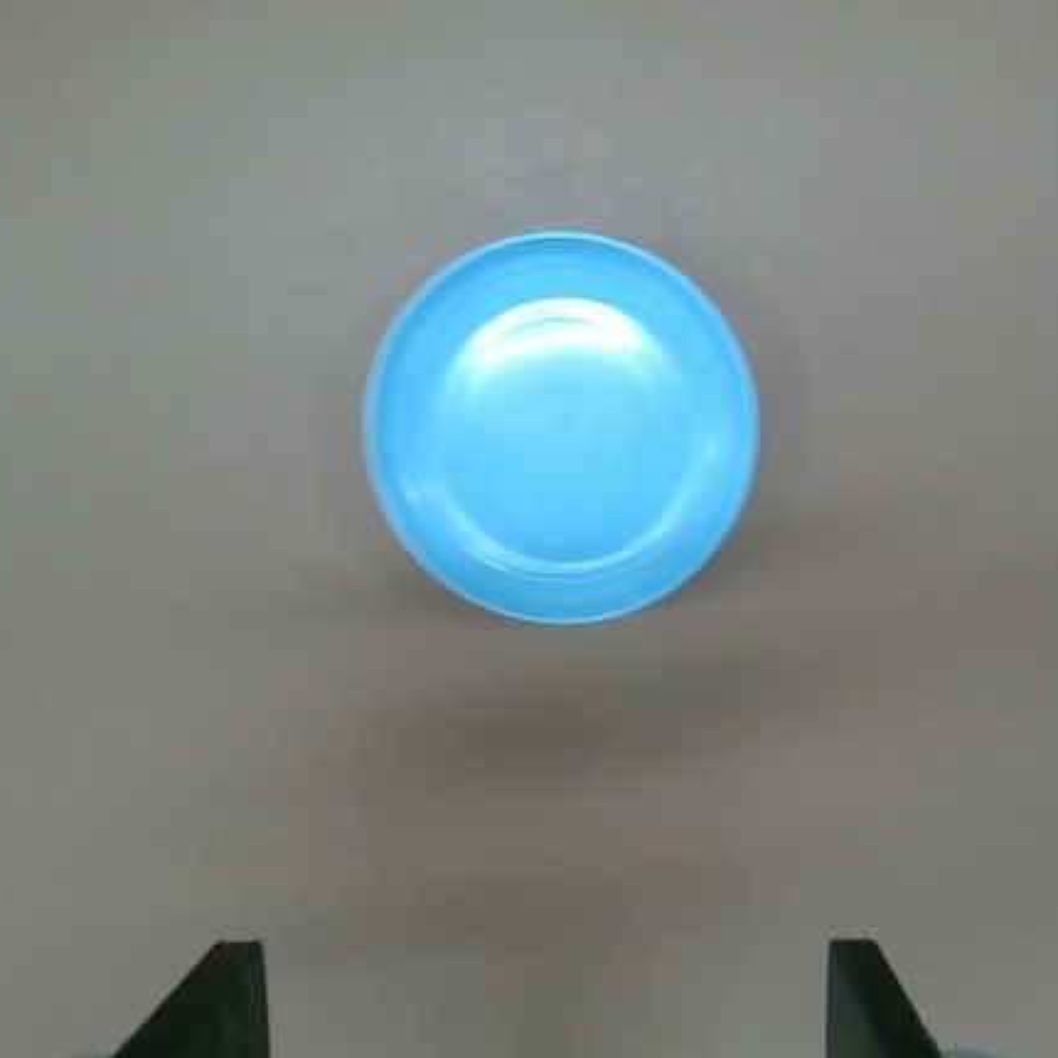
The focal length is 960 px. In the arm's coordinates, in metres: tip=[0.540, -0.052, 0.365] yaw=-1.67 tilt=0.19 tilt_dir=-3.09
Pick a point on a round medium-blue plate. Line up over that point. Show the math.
Round medium-blue plate: at (562, 429)
Where the gripper would land: (570, 533)
Error right in the picture: about -0.002 m
Error up in the picture: about 0.055 m
Picture right, in the arm's axes = (cos(yaw), sin(yaw)) = (cos(-1.67), sin(-1.67)) = (-0.099, -0.995)
Picture up, in the arm's axes = (-sin(yaw), cos(yaw)) = (0.995, -0.099)
Move = error right * picture right + error up * picture up = -0.002 * (-0.099, -0.995) + 0.055 * (0.995, -0.099) = (0.055, -0.003) m
Goal = tip + move = (0.540, -0.052) + (0.055, -0.003) = (0.595, -0.055) m
Distance to move = sqrt(0.055^2 + (-0.003)^2) = 0.055 m
Lined up before moving (within 0.02 m)? 0.055 >= 0.02, so no
